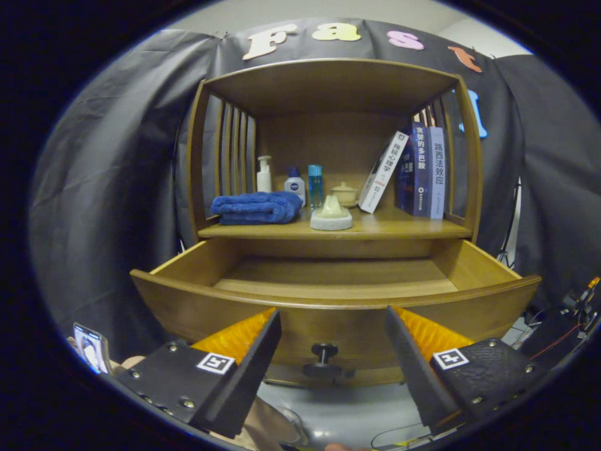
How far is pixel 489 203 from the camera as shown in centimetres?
59.1

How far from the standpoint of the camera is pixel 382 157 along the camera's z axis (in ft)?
1.649

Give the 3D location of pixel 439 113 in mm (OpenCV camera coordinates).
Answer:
(319, -326, 342)

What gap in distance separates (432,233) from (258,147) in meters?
0.618

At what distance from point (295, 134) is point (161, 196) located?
0.601 meters

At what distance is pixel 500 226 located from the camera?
0.624 metres

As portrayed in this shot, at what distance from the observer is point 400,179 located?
0.516m

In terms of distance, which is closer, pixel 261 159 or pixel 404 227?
pixel 404 227

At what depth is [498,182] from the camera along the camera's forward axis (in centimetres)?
54.7

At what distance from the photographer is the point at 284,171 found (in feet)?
2.194

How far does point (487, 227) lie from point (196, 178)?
3.541ft

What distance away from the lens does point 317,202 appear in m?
0.590

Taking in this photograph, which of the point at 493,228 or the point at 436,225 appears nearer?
the point at 436,225

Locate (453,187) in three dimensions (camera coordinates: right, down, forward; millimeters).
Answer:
(329, -102, 350)

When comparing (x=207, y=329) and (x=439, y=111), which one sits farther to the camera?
(x=439, y=111)

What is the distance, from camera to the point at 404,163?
47.3 cm

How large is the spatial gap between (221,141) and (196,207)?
19.5 centimetres

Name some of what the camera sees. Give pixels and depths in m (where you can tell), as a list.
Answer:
- folded blue towel (256, 207): 0.397 m
- drawer (328, 297)
- small lidded cream pot (344, 193): 0.540 m
- countertop (391, 227): 0.349 m
- white pump bottle (264, 175): 0.598 m
- slim clear-blue bottle (315, 186)
